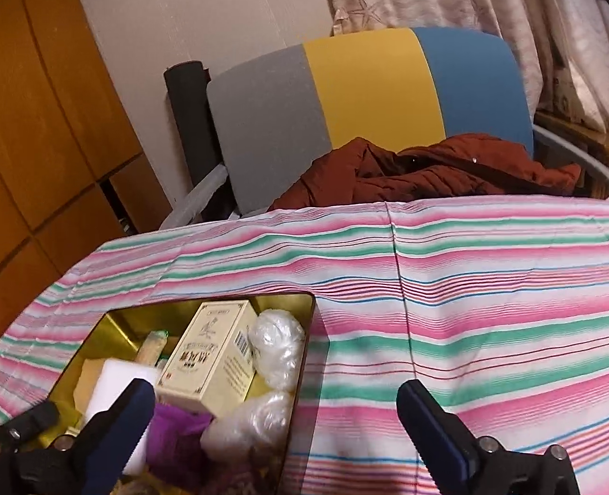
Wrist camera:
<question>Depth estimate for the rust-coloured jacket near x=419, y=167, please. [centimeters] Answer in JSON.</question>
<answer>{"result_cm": 53}</answer>
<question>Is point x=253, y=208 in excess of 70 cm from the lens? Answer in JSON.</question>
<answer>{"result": true}</answer>
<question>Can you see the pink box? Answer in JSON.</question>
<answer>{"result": false}</answer>
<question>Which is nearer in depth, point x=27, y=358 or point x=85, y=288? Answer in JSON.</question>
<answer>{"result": "point x=27, y=358"}</answer>
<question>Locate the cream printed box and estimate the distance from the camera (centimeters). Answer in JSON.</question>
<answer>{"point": [211, 357], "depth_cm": 19}</answer>
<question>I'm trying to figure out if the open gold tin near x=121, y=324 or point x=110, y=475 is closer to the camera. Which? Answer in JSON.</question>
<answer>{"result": "point x=110, y=475"}</answer>
